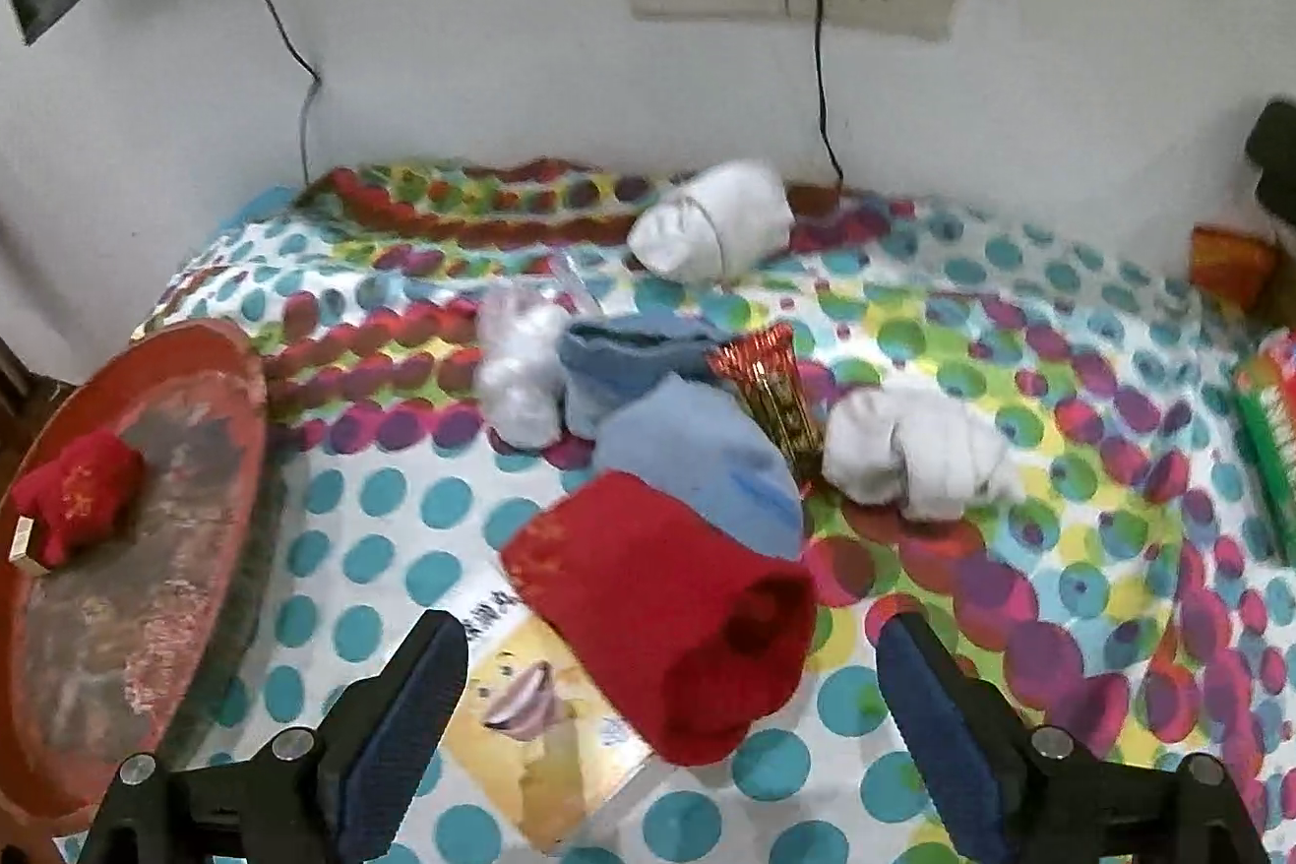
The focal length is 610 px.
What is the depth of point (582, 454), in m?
0.248
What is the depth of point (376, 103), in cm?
34.4
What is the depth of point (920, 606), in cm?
19.7
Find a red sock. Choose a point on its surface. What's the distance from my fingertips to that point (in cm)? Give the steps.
Where the fingertips would meet: pixel (677, 623), depth: about 12.9 cm
Red sock: pixel (687, 629), depth: about 12.7 cm
Forward = object depth - fingertip depth = 12.7 - 12.9 = -0.2 cm
Right of the fingertips: about 0.2 cm
Down from the fingertips: about 0.1 cm
Distance = sqrt(forward^2 + right^2 + down^2) = sqrt((-0.2)^2 + 0.2^2 + 0.1^2) = 0.3 cm
